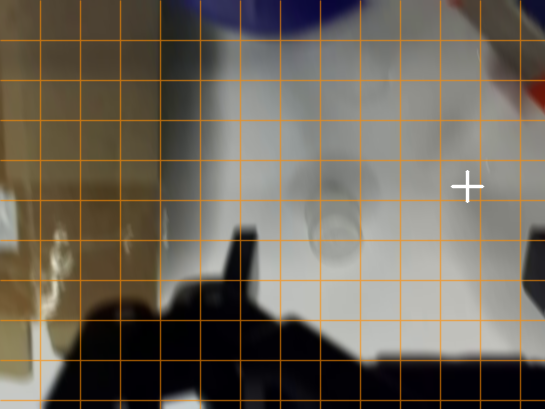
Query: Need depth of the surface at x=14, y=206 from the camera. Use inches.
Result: 6.4
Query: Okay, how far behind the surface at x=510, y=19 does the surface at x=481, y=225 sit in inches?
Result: 2.0
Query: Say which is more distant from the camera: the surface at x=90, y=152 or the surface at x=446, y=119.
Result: surface at x=446, y=119
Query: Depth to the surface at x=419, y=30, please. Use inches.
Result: 7.8
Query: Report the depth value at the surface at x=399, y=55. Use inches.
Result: 7.9
